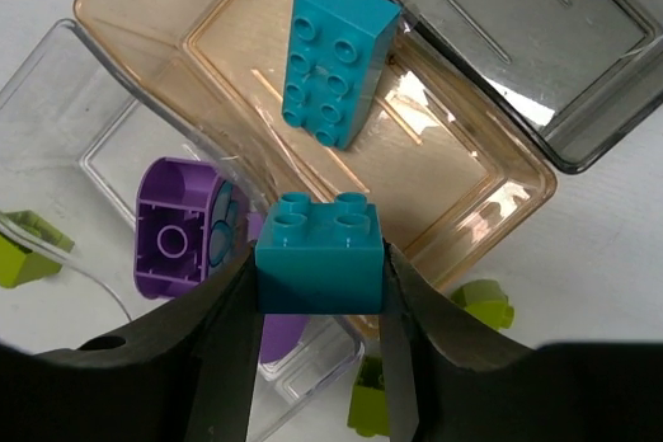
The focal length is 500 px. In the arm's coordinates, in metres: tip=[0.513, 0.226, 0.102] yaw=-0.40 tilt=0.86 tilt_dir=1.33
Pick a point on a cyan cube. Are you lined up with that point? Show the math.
Cyan cube: at (319, 243)
Going straight down, the gripper lands at: (323, 254)
Error right in the picture ~ 0.003 m
Error up in the picture ~ 0.006 m
Picture right, in the arm's axes = (cos(yaw), sin(yaw)) = (cos(-0.40), sin(-0.40)) = (0.921, -0.389)
Picture up, in the arm's axes = (-sin(yaw), cos(yaw)) = (0.389, 0.921)
Move = error right * picture right + error up * picture up = 0.003 * (0.921, -0.389) + 0.006 * (0.389, 0.921) = (0.005, 0.004) m
New position = tip + move = (0.513, 0.226) + (0.005, 0.004) = (0.518, 0.230) m
Distance to move = sqrt(0.005**2 + 0.004**2) = 0.006 m
Lined up (within 0.02 m)? 0.006 < 0.02, so yes
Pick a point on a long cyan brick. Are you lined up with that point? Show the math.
Long cyan brick: at (338, 59)
Going straight down, the gripper lands at: (323, 254)
Error right in the picture ~ 0.000 m
Error up in the picture ~ 0.063 m
Picture right, in the arm's axes = (cos(yaw), sin(yaw)) = (cos(-0.40), sin(-0.40)) = (0.921, -0.389)
Picture up, in the arm's axes = (-sin(yaw), cos(yaw)) = (0.389, 0.921)
Move = error right * picture right + error up * picture up = 0.000 * (0.921, -0.389) + 0.063 * (0.389, 0.921) = (0.025, 0.058) m
New position = tip + move = (0.513, 0.226) + (0.025, 0.058) = (0.538, 0.284) m
Distance to move = sqrt(0.025**2 + 0.058**2) = 0.063 m
Lined up (within 0.02 m)? 0.063 >= 0.02, so no
